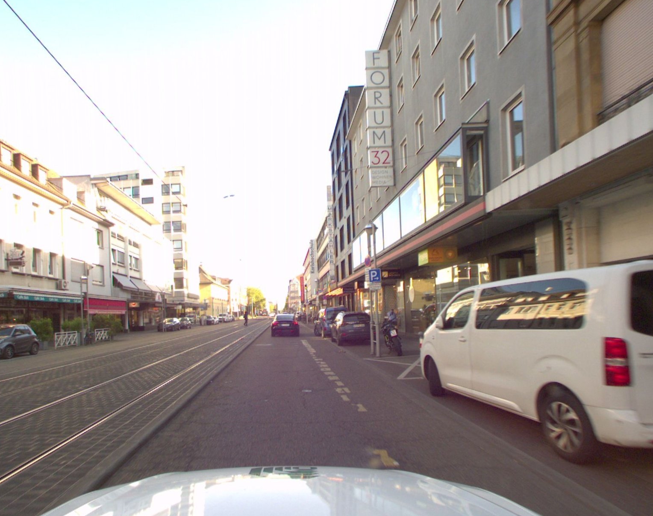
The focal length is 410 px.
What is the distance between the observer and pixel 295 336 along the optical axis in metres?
27.0

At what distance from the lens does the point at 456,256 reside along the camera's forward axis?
14850 millimetres

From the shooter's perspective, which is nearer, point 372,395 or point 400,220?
point 372,395

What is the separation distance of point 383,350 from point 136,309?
128 ft

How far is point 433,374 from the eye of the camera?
286 inches

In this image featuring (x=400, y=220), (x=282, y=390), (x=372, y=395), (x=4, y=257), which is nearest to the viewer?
(x=372, y=395)

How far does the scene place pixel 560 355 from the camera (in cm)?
430

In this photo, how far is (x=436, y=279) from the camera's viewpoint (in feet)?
59.4

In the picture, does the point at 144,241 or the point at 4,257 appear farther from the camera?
the point at 144,241

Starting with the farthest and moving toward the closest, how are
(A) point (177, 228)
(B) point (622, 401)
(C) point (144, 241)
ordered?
(A) point (177, 228) > (C) point (144, 241) > (B) point (622, 401)

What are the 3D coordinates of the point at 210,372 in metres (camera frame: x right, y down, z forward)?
(-2.99, 2.86, 9.96)

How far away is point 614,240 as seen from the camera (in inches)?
362

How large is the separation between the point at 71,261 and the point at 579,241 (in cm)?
3300

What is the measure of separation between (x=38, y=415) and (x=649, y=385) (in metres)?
7.52

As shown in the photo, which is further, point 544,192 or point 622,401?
point 544,192

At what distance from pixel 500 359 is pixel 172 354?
12.9 metres

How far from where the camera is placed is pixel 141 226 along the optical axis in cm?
4769

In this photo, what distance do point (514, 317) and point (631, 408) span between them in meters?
1.47

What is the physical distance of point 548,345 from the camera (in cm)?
448

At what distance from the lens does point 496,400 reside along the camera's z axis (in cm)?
532

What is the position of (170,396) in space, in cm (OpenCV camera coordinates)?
(-284, 246, 698)

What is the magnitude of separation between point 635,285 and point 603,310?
0.32m

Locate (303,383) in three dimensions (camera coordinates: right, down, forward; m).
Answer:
(-0.54, 2.70, 8.79)
